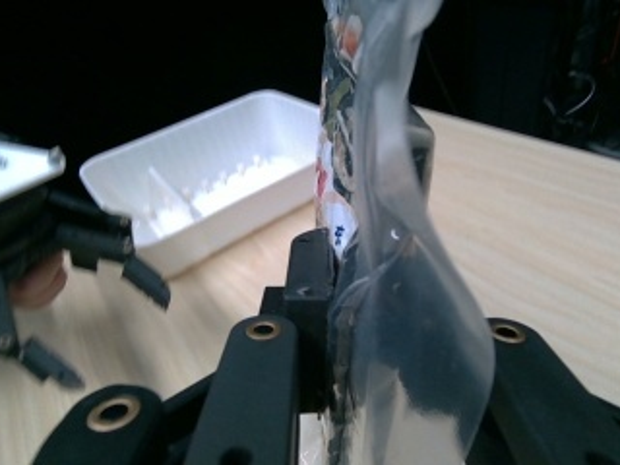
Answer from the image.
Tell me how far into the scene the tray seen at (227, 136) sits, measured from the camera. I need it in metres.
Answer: 0.524 m
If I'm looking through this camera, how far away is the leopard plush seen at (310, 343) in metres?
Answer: I can't find the leopard plush in this picture.
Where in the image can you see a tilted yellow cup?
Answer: I can't see the tilted yellow cup here.
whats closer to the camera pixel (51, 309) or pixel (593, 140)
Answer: Pixel (51, 309)
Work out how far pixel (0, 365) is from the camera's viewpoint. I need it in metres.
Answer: 0.368 m
